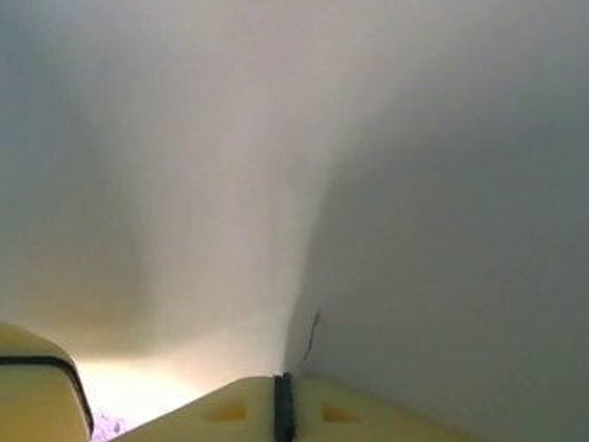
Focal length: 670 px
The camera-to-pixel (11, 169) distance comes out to 12.7 centimetres.
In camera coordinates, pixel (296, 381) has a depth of 9.0 centimetres.
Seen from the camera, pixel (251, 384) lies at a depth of 8.8 centimetres.
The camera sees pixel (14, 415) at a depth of 8.2 centimetres.
